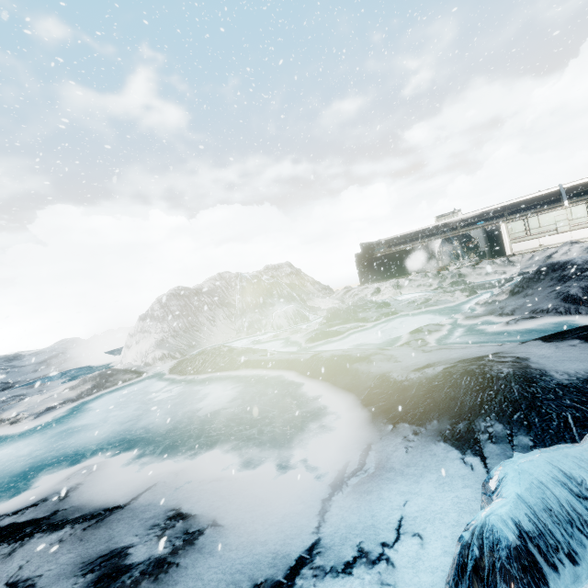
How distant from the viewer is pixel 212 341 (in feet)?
74.2

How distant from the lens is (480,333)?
10.2m

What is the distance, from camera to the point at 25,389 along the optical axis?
67.0 ft

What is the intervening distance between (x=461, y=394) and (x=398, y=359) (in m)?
3.06

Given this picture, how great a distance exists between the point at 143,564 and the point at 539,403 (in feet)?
18.8

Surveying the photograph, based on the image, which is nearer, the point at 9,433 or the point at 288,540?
the point at 288,540

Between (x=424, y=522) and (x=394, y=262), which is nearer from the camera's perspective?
(x=424, y=522)

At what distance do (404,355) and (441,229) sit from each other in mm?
25332

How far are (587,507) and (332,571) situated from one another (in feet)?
7.70

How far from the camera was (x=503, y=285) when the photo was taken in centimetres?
1720

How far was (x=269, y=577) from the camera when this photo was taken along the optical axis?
3.11m

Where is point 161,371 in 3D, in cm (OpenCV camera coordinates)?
(-748, 437, 1656)

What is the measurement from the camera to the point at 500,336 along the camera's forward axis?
958cm

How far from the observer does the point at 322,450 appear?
551 centimetres

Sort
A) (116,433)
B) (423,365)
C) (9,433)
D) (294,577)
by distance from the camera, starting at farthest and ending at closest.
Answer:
(9,433) → (116,433) → (423,365) → (294,577)

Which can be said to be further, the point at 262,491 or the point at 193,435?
the point at 193,435

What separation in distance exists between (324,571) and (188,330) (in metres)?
21.9

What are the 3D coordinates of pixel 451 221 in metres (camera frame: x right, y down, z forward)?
(15.66, -7.17, 29.22)

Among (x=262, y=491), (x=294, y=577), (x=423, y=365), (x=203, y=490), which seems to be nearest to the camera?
(x=294, y=577)

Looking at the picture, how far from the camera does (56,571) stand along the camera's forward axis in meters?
3.65

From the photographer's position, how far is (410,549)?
9.93ft

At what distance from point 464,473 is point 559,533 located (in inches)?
62.7

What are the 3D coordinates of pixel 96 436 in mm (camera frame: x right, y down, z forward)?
(-6378, 4624, 9516)
